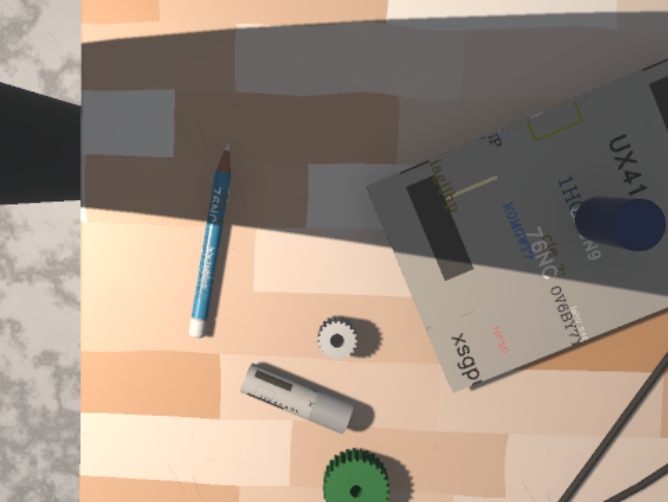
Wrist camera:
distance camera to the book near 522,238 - 412mm.
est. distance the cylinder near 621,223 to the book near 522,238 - 68mm.
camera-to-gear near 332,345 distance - 416mm.
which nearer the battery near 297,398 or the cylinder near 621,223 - The cylinder.
